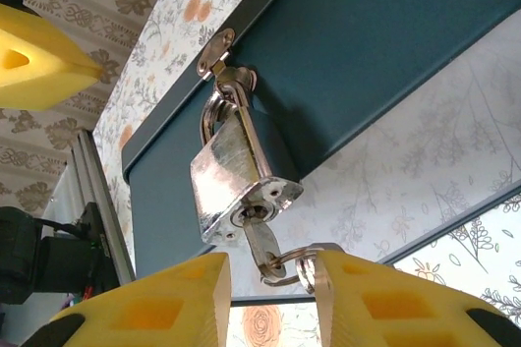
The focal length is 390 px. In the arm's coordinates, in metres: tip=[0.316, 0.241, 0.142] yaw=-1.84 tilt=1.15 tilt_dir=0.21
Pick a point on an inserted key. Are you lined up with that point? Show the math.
Inserted key: pixel (261, 243)
Spot straight below the gripper: (273, 268)
Offset right in the picture ≈ -0.001 m
Offset up in the picture ≈ 0.006 m
Picture right, in the arm's axes = (cos(yaw), sin(yaw)) = (cos(-1.84), sin(-1.84)) = (-0.266, -0.964)
Picture up, in the arm's axes = (-sin(yaw), cos(yaw)) = (0.964, -0.266)
Move = offset right · picture right + offset up · picture up = -0.001 · (-0.266, -0.964) + 0.006 · (0.964, -0.266) = (0.006, -0.001) m
Target = tip + move = (0.316, 0.241) + (0.006, -0.001) = (0.322, 0.240) m
Distance to move = √(0.006² + (-0.001)²) = 0.006 m
Lined up (within 0.02 m)? 0.006 < 0.02, so yes
